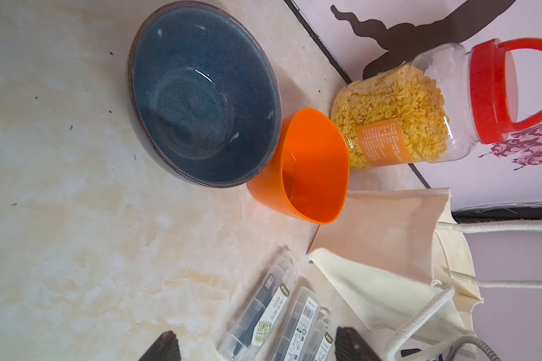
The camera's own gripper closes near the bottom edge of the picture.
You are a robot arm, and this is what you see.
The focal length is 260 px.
The canvas bag at (391, 254) lies roughly 0.258 meters from the fingertips.
From the end effector fingertips to the blue bowl at (204, 96) it is 0.234 meters.
Measured left/right from the fingertips, the orange cup at (302, 182) sits 0.064 meters right.
Along where the gripper points, the separation between its tips and the orange cup at (302, 182) is 0.263 meters.
